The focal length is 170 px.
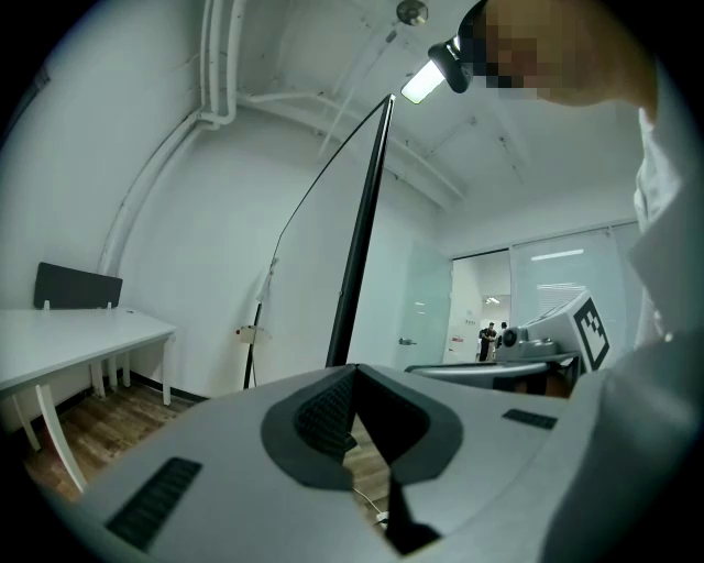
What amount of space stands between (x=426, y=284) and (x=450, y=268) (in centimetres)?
62.2

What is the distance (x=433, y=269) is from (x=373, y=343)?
1290 mm

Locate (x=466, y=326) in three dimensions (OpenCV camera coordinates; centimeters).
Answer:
(229.9, 90.8, 290.1)

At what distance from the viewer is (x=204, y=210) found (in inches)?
48.30

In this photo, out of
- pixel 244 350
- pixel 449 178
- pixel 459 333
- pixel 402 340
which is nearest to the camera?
pixel 244 350

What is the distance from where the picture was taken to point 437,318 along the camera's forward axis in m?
2.104

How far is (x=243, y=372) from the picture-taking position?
50.63 inches

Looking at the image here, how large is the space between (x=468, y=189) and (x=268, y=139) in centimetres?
308.3

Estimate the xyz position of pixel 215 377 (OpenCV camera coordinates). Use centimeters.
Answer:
(-128.8, 90.7, 115.7)

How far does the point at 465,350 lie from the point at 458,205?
2.724m

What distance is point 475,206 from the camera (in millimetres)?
2123

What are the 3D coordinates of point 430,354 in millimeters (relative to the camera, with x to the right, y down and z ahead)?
(1042, 986, 1996)

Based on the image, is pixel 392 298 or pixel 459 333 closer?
pixel 392 298

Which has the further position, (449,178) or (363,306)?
(449,178)

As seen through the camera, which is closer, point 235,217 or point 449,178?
point 235,217

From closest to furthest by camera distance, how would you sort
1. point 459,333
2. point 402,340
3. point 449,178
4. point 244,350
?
point 244,350, point 402,340, point 449,178, point 459,333

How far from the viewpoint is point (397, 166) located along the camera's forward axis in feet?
6.564

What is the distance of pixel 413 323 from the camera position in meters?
1.931

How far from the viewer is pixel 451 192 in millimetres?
2407

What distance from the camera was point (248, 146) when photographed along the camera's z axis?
1428 millimetres

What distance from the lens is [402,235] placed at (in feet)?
7.427

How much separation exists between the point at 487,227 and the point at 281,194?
2715mm

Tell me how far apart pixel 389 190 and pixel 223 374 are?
303.7 centimetres
